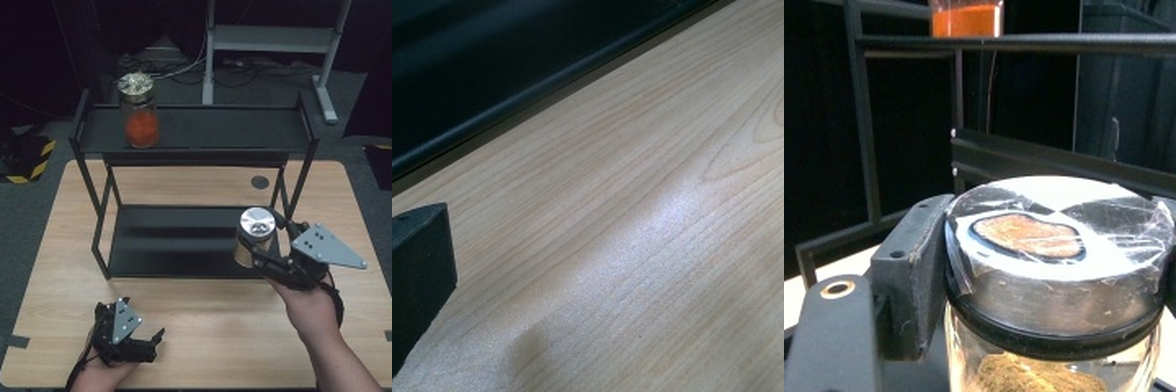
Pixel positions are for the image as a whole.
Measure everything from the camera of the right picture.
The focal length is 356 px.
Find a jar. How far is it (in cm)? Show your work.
Position in the image: (1059, 245)
Edges: (946, 283), (1163, 283)
Apparent size = 1163 - 946 = 217 px
Real size ≈ 5.0 cm
Distance = focal length * real size / apparent size = 356 * 5.0 / 217 = 8.2 cm
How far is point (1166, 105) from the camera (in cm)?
200.5
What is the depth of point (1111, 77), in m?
1.57
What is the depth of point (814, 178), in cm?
108.2
